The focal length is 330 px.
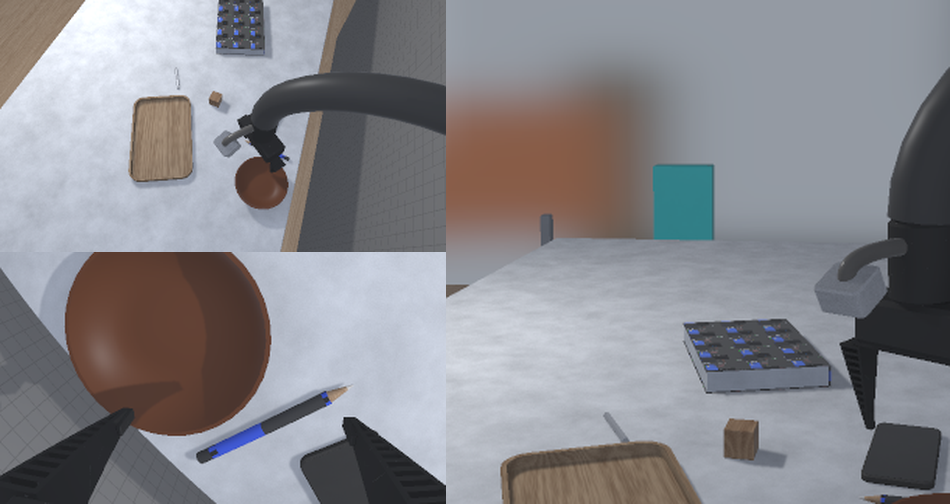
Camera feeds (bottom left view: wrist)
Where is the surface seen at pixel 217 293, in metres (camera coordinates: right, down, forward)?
(-0.004, -0.054, 0.203)

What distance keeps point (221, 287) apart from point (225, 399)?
7.2 centimetres

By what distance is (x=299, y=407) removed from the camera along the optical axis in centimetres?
22.5

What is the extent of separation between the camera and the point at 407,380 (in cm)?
21.1

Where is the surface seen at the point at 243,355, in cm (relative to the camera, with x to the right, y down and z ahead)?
(1.3, -1.4, 20.9)

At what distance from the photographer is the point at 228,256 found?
0.547 ft

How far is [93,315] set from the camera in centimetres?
21.0

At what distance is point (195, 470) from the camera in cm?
27.2

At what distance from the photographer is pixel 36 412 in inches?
17.57

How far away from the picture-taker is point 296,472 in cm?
25.8

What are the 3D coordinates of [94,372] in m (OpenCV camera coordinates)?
(-0.091, -0.004, 0.219)

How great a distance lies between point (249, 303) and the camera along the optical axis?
190 mm

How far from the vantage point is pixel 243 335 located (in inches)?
8.09
